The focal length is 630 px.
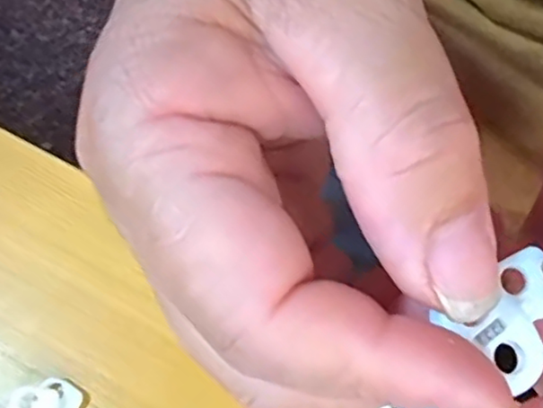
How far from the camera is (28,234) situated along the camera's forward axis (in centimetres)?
20.0

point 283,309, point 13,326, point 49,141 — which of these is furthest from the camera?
point 49,141

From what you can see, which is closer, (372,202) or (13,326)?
(372,202)

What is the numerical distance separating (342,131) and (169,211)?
1.11 inches

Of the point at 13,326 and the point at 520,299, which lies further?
the point at 13,326

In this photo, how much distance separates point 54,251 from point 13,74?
757mm

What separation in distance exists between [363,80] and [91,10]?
88.6 centimetres

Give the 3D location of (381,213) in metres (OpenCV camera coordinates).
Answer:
(0.017, 0.001, 0.095)

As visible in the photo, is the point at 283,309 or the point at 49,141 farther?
the point at 49,141

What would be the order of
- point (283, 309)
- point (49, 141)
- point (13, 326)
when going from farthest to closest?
point (49, 141), point (13, 326), point (283, 309)

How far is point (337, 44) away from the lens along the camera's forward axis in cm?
9.7

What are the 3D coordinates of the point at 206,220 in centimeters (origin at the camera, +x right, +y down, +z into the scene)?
(-0.9, 0.3, 9.3)

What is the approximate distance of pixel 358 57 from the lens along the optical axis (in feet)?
0.311

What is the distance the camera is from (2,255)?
0.199 metres

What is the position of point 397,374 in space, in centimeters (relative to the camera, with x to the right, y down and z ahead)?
(1.8, 2.5, 8.9)

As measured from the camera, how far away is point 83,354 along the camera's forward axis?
0.592 ft

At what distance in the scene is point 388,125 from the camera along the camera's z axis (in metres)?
0.092

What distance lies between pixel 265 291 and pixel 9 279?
12.9cm

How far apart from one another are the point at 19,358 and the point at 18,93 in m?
0.746

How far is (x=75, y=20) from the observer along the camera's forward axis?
2.970 ft

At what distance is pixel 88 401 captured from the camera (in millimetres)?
175

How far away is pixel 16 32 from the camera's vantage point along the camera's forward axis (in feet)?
2.999
